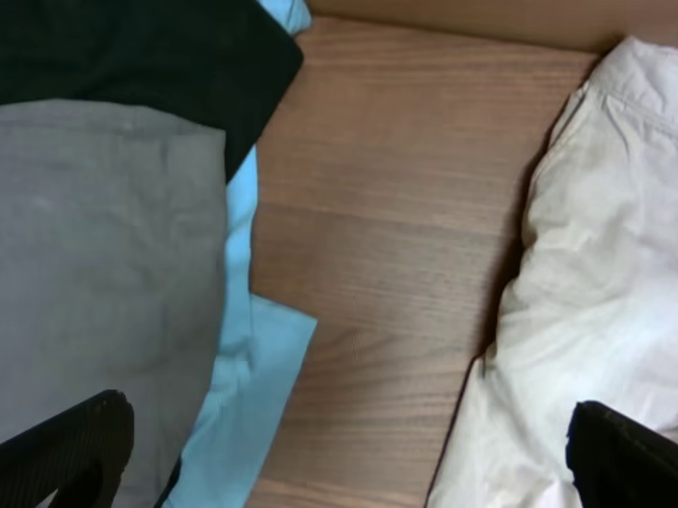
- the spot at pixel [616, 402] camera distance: 33.7 centimeters
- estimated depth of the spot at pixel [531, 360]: 33.5 centimeters
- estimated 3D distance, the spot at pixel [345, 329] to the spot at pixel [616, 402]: 21.3 centimeters
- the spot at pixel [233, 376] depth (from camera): 35.1 centimeters
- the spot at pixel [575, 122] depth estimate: 36.5 centimeters
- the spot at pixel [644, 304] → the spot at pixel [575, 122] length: 15.4 centimeters
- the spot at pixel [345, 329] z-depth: 36.3 centimeters
